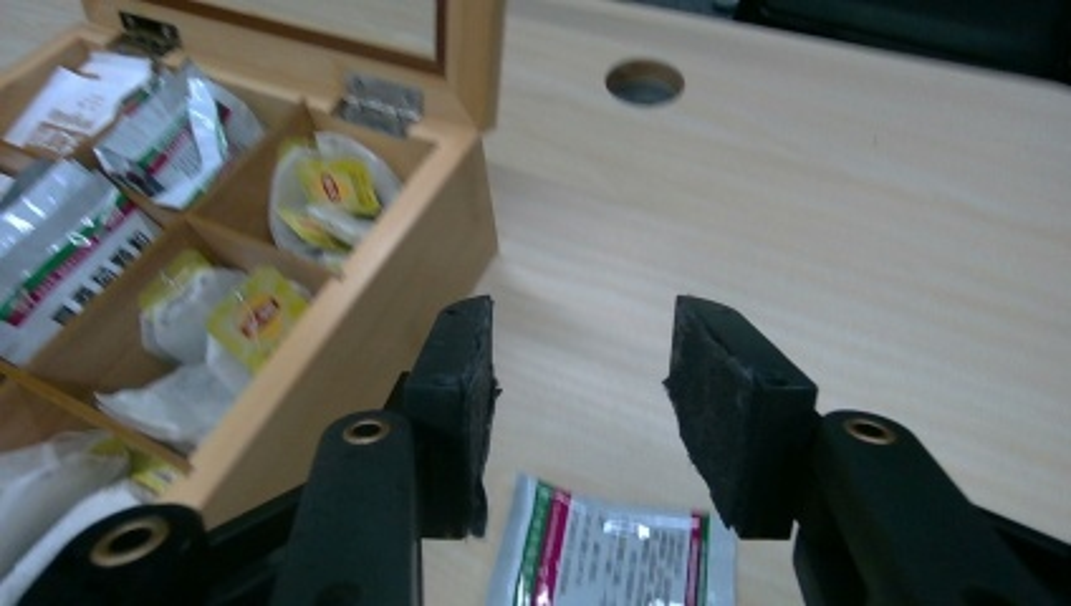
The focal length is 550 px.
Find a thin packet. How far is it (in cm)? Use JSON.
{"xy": [592, 551], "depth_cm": 19.9}
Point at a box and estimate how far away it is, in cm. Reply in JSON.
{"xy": [284, 61], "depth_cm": 23.7}
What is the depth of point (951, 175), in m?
0.292
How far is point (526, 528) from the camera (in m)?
0.203
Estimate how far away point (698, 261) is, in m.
0.269
